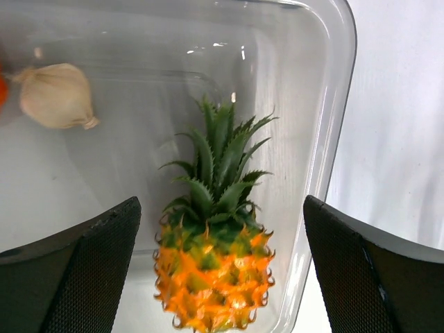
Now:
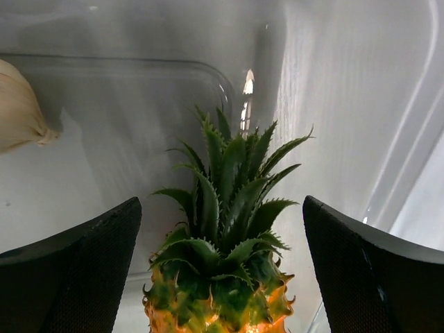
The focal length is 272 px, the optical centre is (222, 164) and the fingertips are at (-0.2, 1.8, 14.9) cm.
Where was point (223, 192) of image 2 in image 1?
[215, 150]
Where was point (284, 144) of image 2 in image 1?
[259, 121]
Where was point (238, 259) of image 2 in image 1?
[227, 205]
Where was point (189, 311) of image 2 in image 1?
[190, 243]
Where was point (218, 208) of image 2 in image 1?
[212, 163]
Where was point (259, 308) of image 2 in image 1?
[243, 245]
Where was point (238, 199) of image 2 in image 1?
[226, 156]
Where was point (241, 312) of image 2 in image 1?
[229, 244]
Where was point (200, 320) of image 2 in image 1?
[199, 250]
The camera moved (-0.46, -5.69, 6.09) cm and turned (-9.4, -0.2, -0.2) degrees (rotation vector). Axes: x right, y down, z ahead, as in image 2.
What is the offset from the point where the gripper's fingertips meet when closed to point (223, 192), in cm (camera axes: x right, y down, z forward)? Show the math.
Same point in image 1: (215, 150)
Lens distortion: small
With the camera's turn undone = (215, 150) rotated by (9.4, 0.2, 0.2) degrees = (216, 104)
Shift in y = 104 - 192 = -88 px
Pixels from centre = 104 - 164 = -60 px
Depth = (focal length × move down - pixels from centre × move ahead) / shift = (272 × (-5.69) - (-60) × 6.09) / (-88) = (-1547.68 - (-365.4)) / (-88) = -1182.28 / (-88) = 13.4 cm
Right of the camera = (x - centre x) × depth / focal length = (223 - 222) × 13.4 / 272 = 0.0 cm
Down from the camera = (y - centre y) × depth / focal length = (192 - 164) × 13.4 / 272 = 1.4 cm
Offset = (right, down, depth) - fingertips = (0.0, 1.4, 13.4) - (-0.2, 1.8, 14.9) = (0.2, -0.4, -1.5) cm
If I closed now, would that point be between the fingertips? maybe
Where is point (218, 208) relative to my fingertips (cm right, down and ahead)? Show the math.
Same point in image 1: (212, 163)
Lens distortion: small
With the camera's turn undone = (212, 163) rotated by (9.4, 0.2, 0.2) degrees = (213, 118)
Shift in y = 118 - 208 = -90 px
Pixels from centre = 118 - 164 = -46 px
Depth = (focal length × move down - pixels from centre × move ahead) / shift = (272 × (-5.69) - (-46) × 6.09) / (-90) = (-1547.68 - (-280.14)) / (-90) = -1267.54 / (-90) = 14.1 cm
Right of the camera = (x - centre x) × depth / focal length = (218 - 222) × 14.1 / 272 = -0.2 cm
Down from the camera = (y - centre y) × depth / focal length = (208 - 164) × 14.1 / 272 = 2.3 cm
Offset = (right, down, depth) - fingertips = (-0.2, 2.3, 14.1) - (-0.2, 1.8, 14.9) = (0.0, 0.5, -0.8) cm
If I closed now, would that point be between the fingertips? yes
